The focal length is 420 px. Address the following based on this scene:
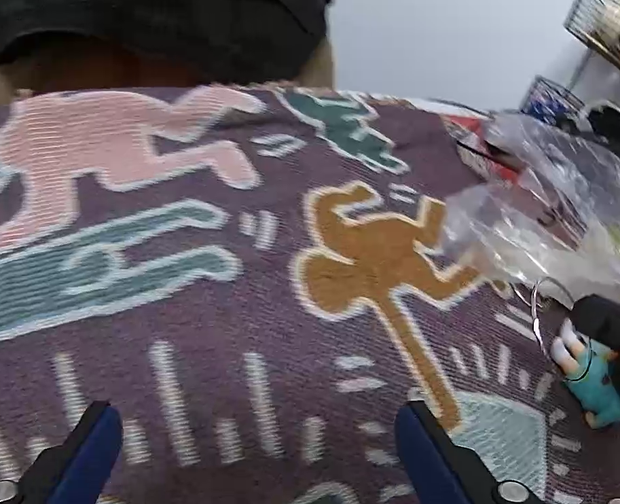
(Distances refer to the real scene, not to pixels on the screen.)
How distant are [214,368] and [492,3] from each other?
922 millimetres

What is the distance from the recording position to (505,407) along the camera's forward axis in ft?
0.736

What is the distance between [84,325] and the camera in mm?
182

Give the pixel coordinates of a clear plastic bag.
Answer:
(584,235)

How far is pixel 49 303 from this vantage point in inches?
7.18

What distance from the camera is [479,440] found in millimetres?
204

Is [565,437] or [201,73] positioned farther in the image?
[201,73]

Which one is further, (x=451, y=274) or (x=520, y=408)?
(x=451, y=274)

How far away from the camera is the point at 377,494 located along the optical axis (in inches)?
6.67

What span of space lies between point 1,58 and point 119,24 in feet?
0.472

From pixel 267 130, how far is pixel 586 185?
296mm

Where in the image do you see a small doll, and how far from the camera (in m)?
(591, 383), 0.236 m

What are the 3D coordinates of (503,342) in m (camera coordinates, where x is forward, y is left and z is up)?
(0.261, -0.135, -0.058)

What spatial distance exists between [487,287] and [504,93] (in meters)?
0.674

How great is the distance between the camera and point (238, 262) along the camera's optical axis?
0.779 feet

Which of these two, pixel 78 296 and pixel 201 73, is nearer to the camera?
pixel 78 296

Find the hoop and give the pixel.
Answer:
[538,303]

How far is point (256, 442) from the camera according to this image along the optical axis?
171mm

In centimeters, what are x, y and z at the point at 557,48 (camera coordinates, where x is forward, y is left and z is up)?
(64.5, -49.3, 40.4)

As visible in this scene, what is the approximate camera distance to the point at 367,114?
0.395m
